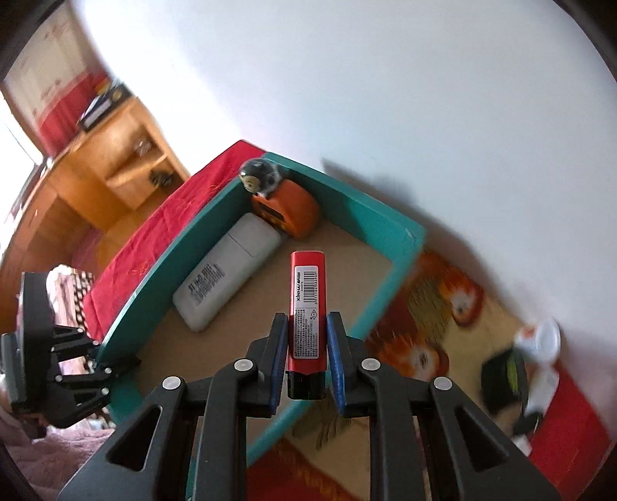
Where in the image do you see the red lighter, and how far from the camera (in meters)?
[307, 308], 0.112 meters

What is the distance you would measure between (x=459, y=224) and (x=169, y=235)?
0.363 m

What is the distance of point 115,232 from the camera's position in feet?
4.140

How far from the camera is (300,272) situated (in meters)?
0.119

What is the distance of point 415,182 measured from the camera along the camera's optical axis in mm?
195

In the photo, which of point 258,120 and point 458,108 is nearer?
point 458,108

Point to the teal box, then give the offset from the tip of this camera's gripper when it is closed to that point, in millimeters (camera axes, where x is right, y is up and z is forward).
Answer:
(386, 227), offset (65, 64, 64)

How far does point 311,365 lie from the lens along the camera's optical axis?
4.03 inches

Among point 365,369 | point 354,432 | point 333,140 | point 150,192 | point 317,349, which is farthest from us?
point 150,192

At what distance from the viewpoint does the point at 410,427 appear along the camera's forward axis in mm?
48

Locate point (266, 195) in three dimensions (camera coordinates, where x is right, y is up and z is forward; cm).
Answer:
(-3.8, 6.0, 21.0)

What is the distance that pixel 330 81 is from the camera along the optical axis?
0.171 metres

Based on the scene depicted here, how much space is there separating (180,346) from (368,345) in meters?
0.189

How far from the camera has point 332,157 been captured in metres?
0.248

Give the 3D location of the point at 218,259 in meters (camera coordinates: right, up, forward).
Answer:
(-0.092, 0.001, 0.231)

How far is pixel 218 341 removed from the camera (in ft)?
0.696

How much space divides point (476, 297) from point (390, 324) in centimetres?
9.7

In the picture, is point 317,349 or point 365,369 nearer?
point 365,369

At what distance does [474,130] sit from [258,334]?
0.250m
